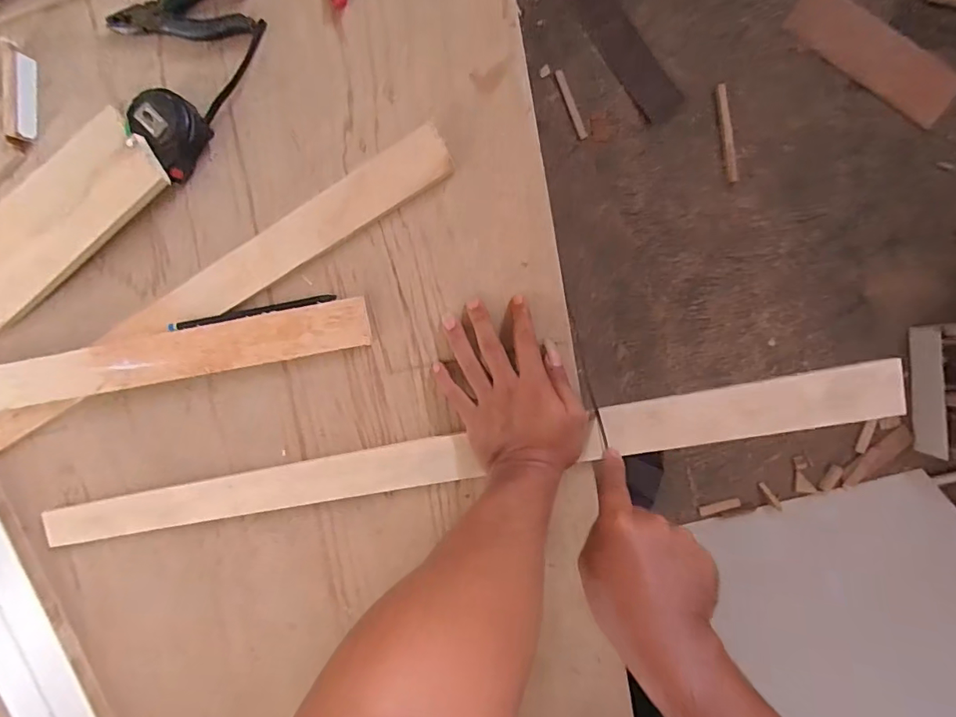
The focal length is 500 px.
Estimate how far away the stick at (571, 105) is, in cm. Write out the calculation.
Opposite edges: (557, 69), (584, 139)
Real span across the view ≈ 17.8 cm
Span in pixels = √((584 - 557)² + (139 - 69)²) = 75 px
Distance from the camera = focal length · real span / span in pixels = 500 · 17.8 / 75 = 118.7 cm
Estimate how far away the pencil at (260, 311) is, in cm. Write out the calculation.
Opposite edges: (167, 327), (336, 295)
Real span across the view ≈ 16.9 cm
Span in pixels = √((336 - 167)² + (327 - 295)²) = 172 px
Distance from the camera = focal length · real span / span in pixels = 500 · 16.9 / 172 = 49.1 cm
